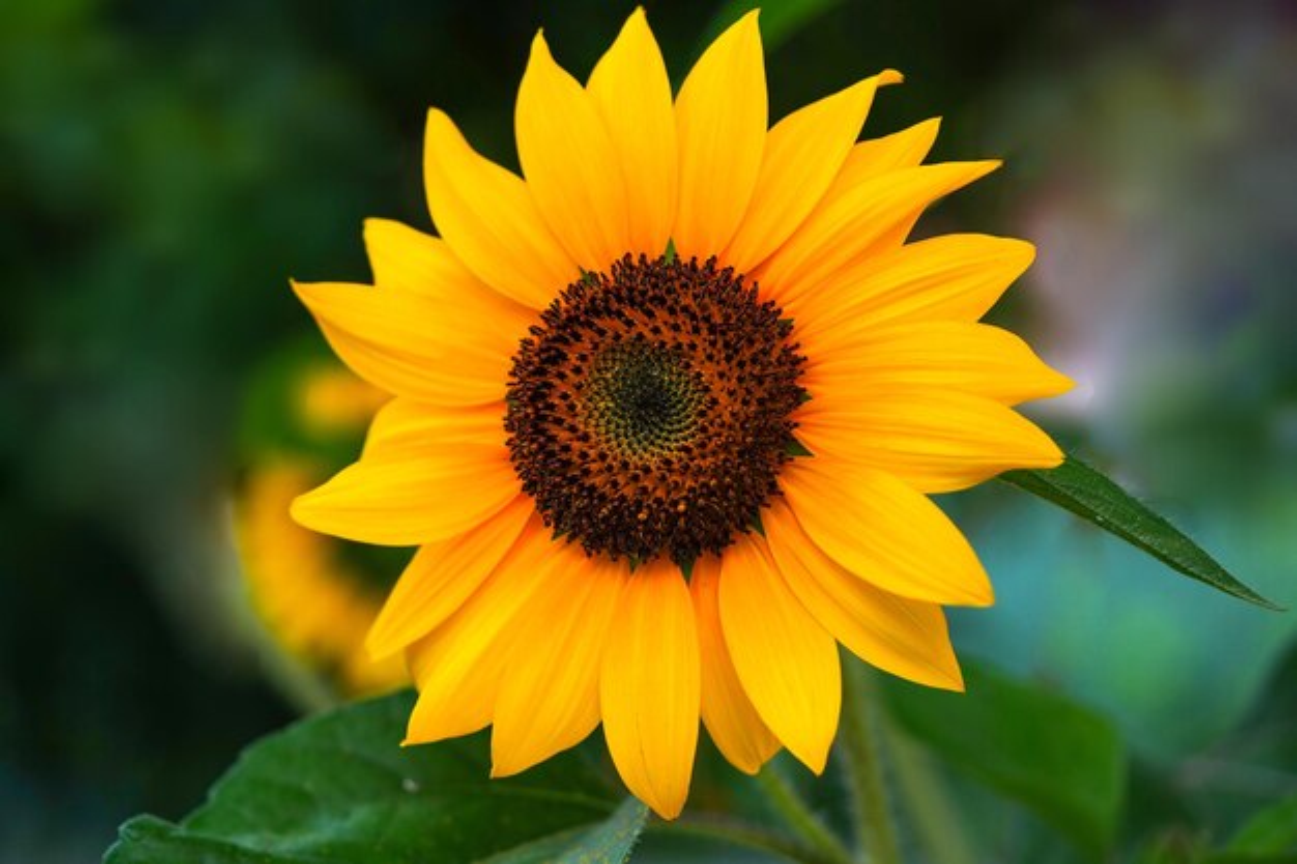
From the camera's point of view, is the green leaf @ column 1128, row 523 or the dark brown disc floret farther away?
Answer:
the dark brown disc floret
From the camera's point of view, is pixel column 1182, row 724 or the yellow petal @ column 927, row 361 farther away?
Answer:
pixel column 1182, row 724
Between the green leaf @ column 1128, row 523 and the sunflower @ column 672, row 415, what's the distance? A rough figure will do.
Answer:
approx. 4 in
